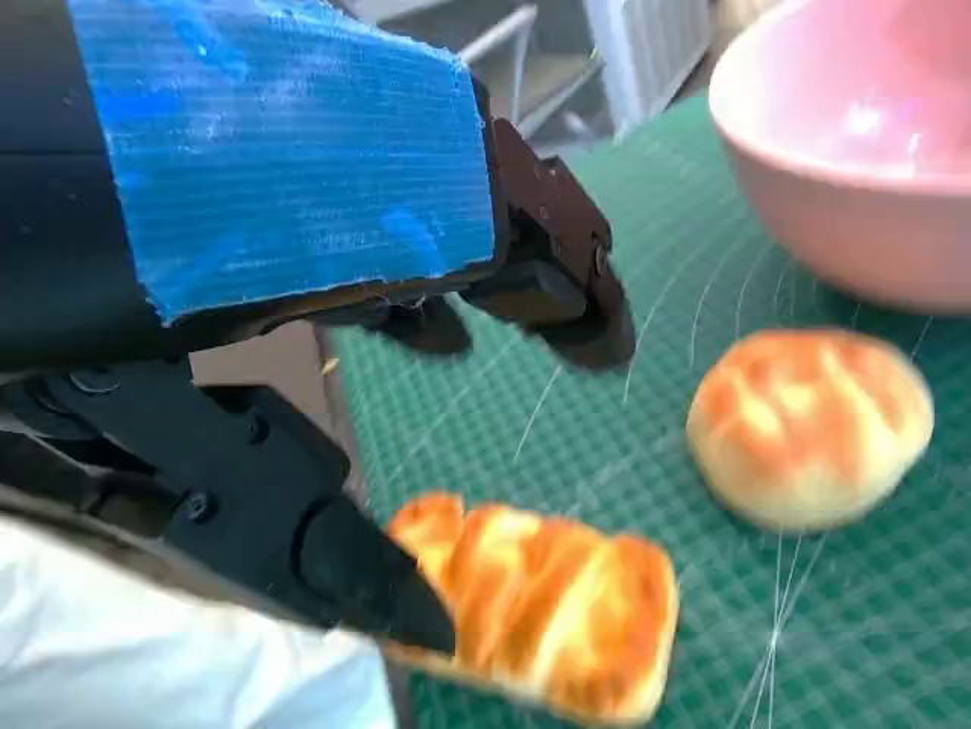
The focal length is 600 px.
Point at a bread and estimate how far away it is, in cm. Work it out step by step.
Position in the image: (565, 608)
Opposite edges: (507, 694), (547, 518)
Apparent size = sqrt((547 - 507)^2 + (694 - 518)^2) = 180 px
Actual size: about 5.6 cm
Depth = focal length * actual size / apparent size = 600 * 5.6 / 180 = 18.7 cm
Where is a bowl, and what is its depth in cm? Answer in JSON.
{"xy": [841, 97], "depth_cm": 30.0}
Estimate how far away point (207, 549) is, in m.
0.076
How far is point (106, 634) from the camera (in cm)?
50.6
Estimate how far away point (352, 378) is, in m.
0.373
